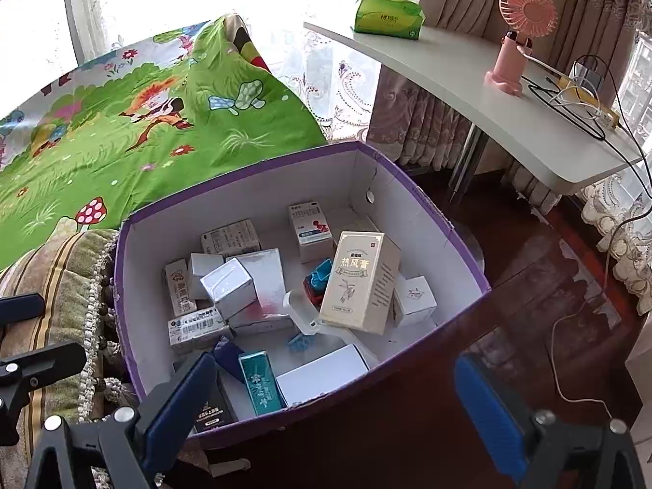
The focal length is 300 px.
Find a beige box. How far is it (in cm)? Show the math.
Pixel: (365, 268)
Edge pixels: (351, 328), (372, 232)
Size in pixels = √((372 − 351)² + (328 − 232)²) = 98 px
True size ≈ 9.6 cm
Distance = focal length × true size ÷ size in pixels = 300 × 9.6 ÷ 98 = 29.4 cm
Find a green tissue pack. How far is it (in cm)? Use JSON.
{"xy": [392, 15], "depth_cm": 40.8}
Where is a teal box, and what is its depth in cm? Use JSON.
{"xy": [255, 366], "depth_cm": 25.0}
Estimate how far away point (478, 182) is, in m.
1.294
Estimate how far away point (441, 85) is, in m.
0.293
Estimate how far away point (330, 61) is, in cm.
74.8
